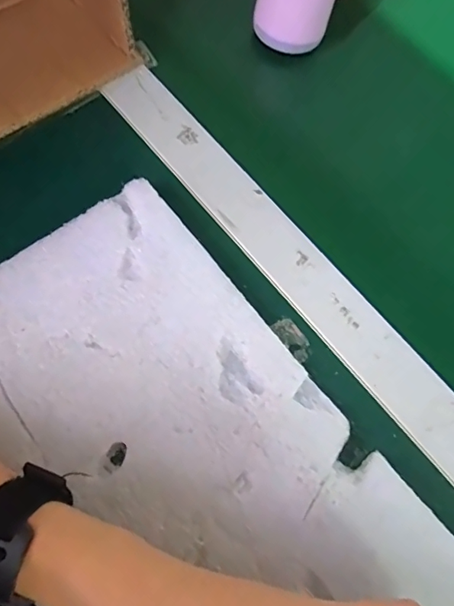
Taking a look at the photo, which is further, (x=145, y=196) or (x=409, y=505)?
(x=145, y=196)

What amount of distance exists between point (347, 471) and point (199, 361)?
104mm

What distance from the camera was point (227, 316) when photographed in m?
0.287

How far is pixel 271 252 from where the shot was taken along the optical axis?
317 mm

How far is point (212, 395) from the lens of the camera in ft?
0.877

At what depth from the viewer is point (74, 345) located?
0.899 feet

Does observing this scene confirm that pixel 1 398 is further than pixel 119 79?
No

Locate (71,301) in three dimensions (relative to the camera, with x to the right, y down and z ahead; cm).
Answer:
(-9.5, -0.1, 28.4)

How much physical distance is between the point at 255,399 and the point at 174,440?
51 millimetres

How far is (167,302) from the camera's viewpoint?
0.288 metres

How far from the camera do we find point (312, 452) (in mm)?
256

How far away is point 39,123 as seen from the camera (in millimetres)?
343

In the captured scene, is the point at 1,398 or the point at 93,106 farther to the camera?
the point at 93,106

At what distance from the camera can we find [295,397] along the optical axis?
273mm

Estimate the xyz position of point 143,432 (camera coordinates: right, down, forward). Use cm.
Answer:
(-4.7, 7.3, 25.8)

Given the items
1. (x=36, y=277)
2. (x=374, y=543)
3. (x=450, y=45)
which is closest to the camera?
(x=374, y=543)

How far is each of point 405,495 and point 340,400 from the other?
6.2cm

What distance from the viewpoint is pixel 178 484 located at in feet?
0.817

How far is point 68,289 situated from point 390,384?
8.12 inches

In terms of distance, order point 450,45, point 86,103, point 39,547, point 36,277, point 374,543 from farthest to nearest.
point 450,45
point 86,103
point 36,277
point 374,543
point 39,547

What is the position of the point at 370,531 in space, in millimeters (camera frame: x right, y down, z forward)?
(77, 122, 244)

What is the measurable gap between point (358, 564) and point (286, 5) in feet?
1.236

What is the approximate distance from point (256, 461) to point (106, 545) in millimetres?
98
